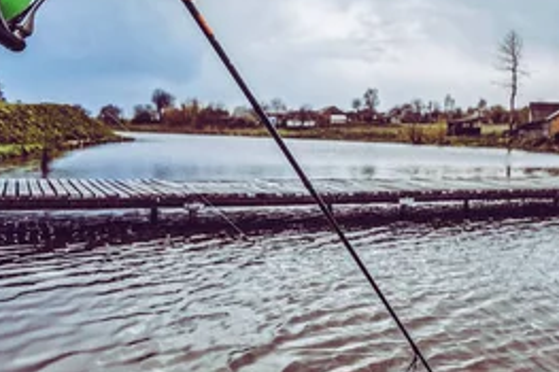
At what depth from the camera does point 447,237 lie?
13.5 metres

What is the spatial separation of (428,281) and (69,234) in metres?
8.16

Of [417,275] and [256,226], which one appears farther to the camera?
[256,226]

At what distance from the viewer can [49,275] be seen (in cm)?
971

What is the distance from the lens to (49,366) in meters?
6.14

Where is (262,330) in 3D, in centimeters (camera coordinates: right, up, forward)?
(-17, -178, 717)

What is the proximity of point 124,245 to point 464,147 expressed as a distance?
58.7m

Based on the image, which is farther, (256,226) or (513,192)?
(513,192)

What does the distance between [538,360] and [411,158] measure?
125 ft

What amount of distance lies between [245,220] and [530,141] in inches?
2203

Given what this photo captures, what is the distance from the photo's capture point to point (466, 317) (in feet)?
24.9

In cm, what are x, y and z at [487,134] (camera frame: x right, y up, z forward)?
(2920, 708, 7701)

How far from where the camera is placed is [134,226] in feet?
47.3

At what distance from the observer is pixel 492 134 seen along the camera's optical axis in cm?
7623

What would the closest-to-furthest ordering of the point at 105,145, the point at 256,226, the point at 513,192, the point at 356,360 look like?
the point at 356,360 < the point at 256,226 < the point at 513,192 < the point at 105,145

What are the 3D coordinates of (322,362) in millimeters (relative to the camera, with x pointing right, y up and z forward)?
(489, -1904, 6226)

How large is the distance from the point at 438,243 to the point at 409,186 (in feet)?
18.9

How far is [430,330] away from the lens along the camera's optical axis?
712 centimetres

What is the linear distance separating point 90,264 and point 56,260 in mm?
780

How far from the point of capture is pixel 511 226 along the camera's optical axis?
15.1 m

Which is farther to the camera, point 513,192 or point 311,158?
point 311,158

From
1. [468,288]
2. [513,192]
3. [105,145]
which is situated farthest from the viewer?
[105,145]

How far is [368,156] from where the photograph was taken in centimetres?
4513
